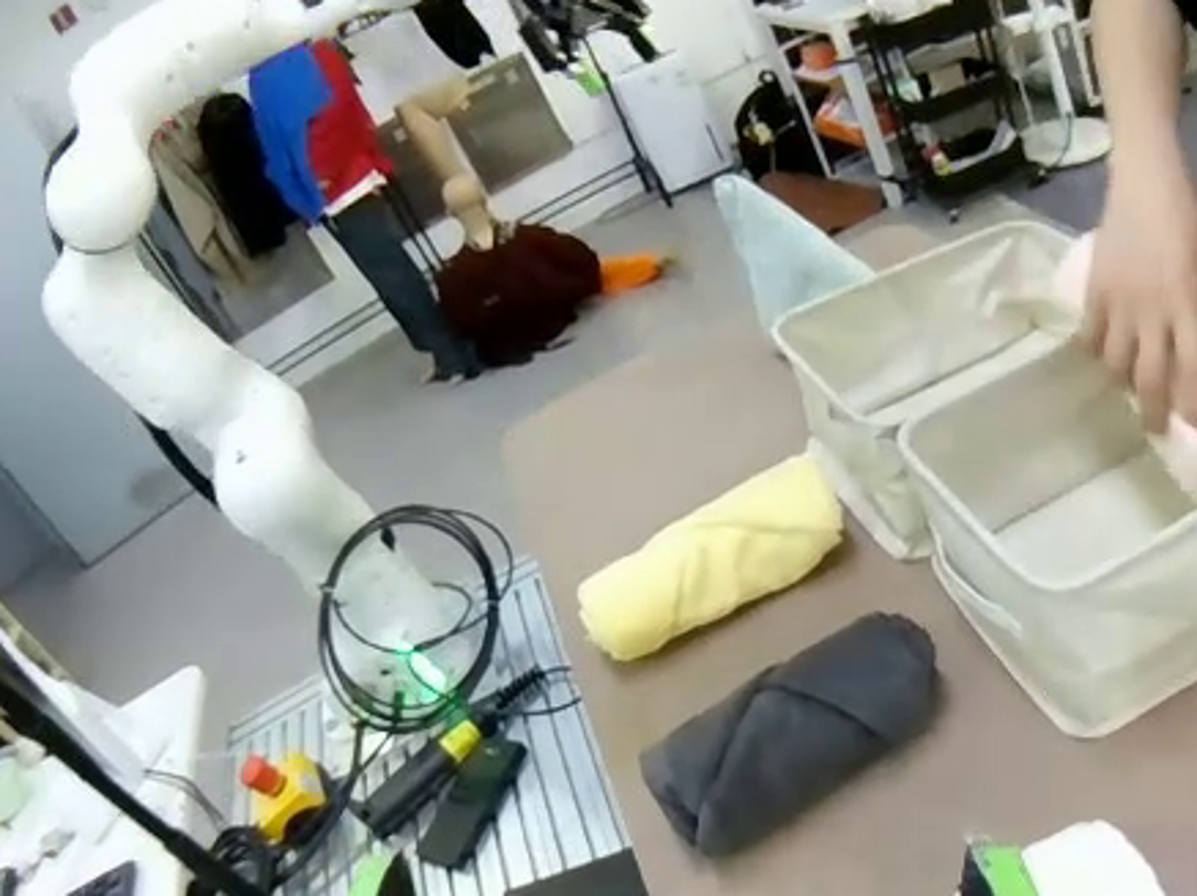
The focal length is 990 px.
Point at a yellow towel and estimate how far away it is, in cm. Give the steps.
Location: (768, 530)
Opposite edges: (589, 635), (832, 496)
Span in pixels = sqrt((832 - 589)**2 + (635 - 496)**2) = 280 px
Physical span ~ 22.0 cm
Depth = focal length * physical span / span in pixels = 990 * 22.0 / 280 = 77.8 cm
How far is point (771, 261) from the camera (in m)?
1.014
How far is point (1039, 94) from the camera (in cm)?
314.2
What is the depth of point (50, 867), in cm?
106.7
